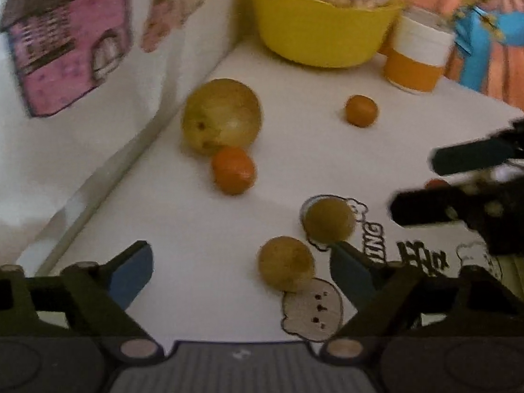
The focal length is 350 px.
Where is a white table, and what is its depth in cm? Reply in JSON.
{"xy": [192, 236], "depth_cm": 19.0}
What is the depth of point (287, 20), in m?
0.364
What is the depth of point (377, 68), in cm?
46.1
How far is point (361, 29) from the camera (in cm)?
35.5
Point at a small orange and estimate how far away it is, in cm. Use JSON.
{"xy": [233, 170], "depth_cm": 21.2}
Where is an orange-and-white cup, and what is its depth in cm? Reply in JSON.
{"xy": [416, 55], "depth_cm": 38.1}
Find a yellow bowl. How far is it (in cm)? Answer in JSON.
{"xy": [315, 31], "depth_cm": 36.0}
